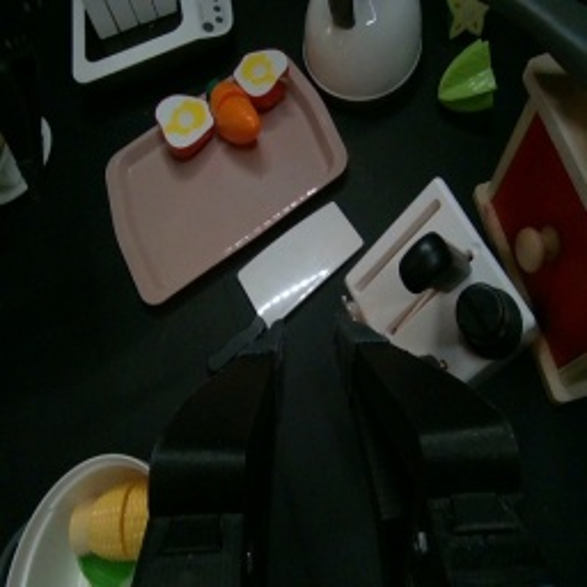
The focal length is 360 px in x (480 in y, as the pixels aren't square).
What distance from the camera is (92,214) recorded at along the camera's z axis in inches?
18.19

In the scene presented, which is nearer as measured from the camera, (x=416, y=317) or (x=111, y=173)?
(x=416, y=317)

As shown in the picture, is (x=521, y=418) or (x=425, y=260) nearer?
(x=425, y=260)

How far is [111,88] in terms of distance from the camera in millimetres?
525

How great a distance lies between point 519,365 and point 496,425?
32.2cm

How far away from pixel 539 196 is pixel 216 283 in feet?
1.05

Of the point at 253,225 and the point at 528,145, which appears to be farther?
the point at 253,225

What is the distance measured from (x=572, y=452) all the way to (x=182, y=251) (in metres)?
0.42

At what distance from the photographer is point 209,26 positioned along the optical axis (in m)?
0.51

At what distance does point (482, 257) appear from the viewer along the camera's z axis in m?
0.23

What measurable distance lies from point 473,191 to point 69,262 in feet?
1.60

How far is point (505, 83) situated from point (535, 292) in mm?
233

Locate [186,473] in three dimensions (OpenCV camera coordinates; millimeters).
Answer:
(-22, 27, 72)

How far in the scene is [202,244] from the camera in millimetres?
426

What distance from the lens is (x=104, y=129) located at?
511 mm

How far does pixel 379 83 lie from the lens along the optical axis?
1.461 feet

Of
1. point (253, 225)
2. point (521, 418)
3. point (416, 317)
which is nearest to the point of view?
point (416, 317)

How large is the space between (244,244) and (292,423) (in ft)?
0.52

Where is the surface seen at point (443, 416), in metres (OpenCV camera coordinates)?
(0.032, 0.020, 0.077)

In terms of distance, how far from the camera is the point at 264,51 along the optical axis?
18.72 inches

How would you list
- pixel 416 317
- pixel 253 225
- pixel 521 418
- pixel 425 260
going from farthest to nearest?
pixel 253 225, pixel 521 418, pixel 416 317, pixel 425 260

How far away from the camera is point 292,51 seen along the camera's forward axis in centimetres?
51.7

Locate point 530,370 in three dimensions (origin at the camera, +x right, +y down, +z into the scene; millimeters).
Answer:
(225, 57, 341)
